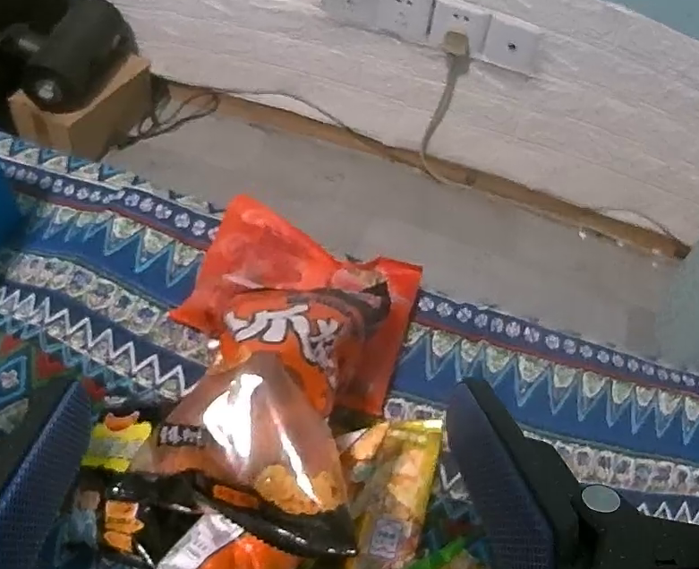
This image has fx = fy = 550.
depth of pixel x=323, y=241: 885 millimeters
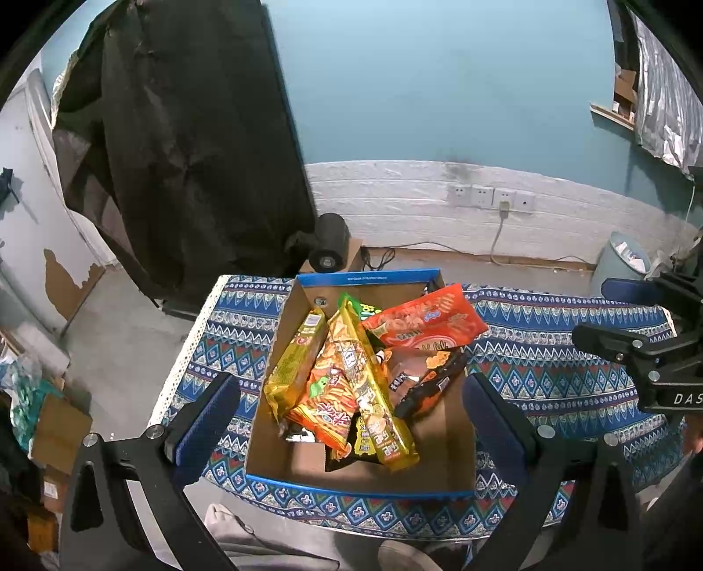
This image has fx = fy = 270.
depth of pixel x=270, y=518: 400 millimeters
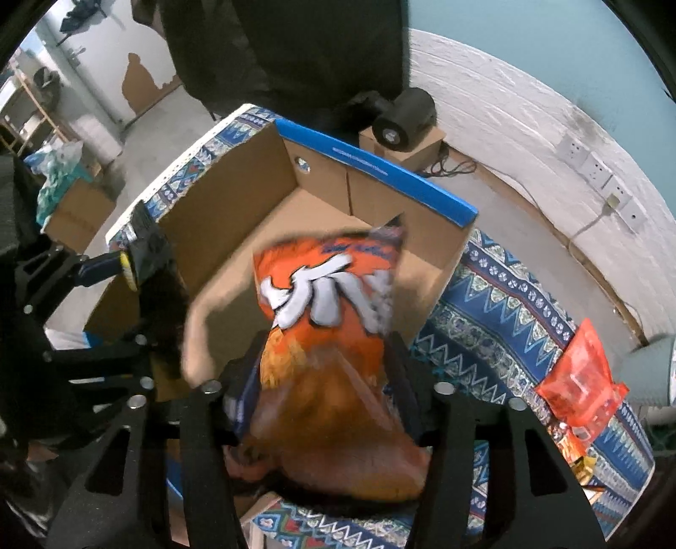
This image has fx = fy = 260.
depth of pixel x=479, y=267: 250 millimeters
